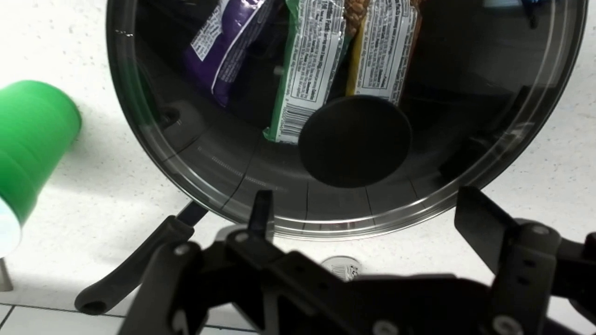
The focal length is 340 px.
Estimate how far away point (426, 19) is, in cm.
24.6
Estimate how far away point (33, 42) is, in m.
0.253
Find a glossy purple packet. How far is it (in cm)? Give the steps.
Position in the image: (228, 33)
Endpoints: (200, 29), (246, 52)
Apparent size = sqrt((246 - 200)**2 + (52 - 29)**2) = 51 px
Real size ~ 3.5 cm
Depth = focal length * real size / apparent size = 340 * 3.5 / 51 = 23.3 cm
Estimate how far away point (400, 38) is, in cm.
22.7
